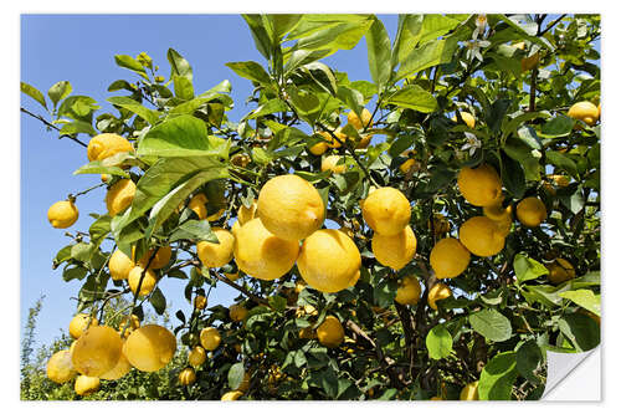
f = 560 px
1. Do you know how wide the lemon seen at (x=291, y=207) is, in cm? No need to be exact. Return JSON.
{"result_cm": 7}
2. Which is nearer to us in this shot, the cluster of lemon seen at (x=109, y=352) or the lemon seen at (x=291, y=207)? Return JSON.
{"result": "lemon"}
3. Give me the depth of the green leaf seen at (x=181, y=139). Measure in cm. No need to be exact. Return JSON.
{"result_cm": 64}
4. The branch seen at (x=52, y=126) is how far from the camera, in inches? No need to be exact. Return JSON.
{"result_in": 41}
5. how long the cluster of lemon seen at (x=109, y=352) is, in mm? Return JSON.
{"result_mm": 193}
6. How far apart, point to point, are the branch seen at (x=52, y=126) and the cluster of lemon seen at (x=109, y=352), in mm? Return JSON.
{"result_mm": 453}
